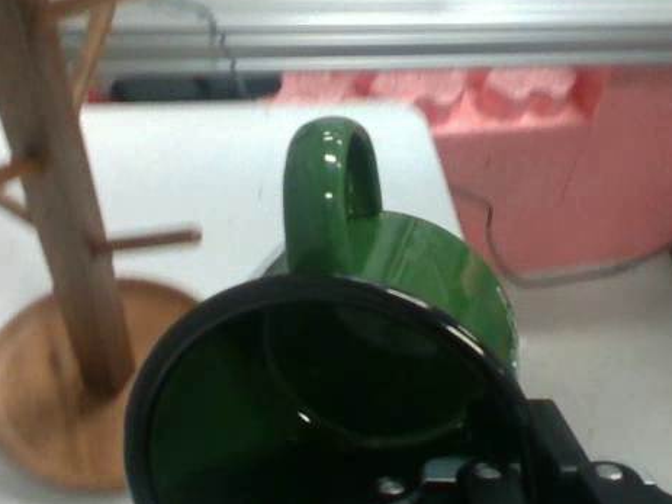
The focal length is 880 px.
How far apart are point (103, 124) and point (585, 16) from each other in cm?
54.0

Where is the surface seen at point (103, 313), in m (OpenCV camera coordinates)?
(-0.125, 0.033, 0.480)

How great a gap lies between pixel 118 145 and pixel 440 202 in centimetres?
25.3

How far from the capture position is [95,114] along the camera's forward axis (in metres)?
0.715

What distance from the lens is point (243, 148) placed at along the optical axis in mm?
702

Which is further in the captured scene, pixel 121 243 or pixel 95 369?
pixel 95 369

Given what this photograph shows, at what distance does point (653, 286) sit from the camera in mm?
1416

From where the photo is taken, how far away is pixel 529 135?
1167mm

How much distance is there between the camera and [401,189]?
2.240 feet

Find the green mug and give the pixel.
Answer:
(338,405)

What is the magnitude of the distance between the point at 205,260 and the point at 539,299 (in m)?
0.868

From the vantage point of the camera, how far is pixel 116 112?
0.720 meters

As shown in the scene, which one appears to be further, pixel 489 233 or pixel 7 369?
pixel 489 233

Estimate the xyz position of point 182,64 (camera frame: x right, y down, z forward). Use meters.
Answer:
(-0.163, -0.199, 0.953)

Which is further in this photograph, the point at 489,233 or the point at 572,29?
the point at 489,233

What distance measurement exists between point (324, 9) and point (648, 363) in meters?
0.750

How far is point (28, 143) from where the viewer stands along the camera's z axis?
382mm

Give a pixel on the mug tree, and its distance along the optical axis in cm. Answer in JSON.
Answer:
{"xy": [42, 188], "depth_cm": 40.3}

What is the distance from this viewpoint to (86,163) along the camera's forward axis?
40.9cm
